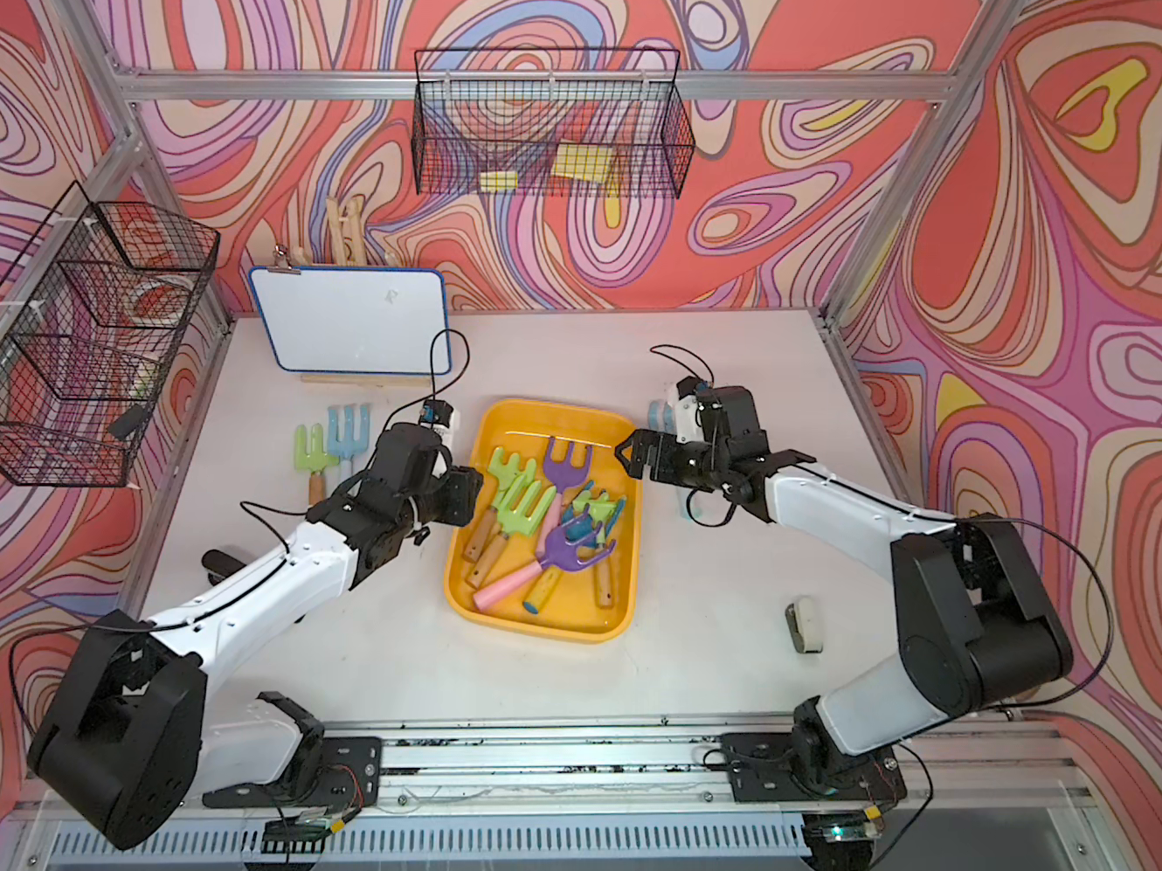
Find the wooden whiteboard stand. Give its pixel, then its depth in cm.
(306, 377), 109.6 cm
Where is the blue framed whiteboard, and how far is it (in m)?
(387, 308), 0.985 m
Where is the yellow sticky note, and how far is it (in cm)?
(583, 162), 91.2 cm
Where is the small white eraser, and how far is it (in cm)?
(805, 620), 82.7 cm
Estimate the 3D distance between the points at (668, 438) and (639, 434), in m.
0.037
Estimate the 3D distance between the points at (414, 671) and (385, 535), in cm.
35.4
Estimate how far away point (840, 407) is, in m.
1.102
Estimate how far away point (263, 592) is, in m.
0.505
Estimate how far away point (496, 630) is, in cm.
82.4
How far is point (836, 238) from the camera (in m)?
1.149
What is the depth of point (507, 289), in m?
1.232
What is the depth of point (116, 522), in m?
0.882
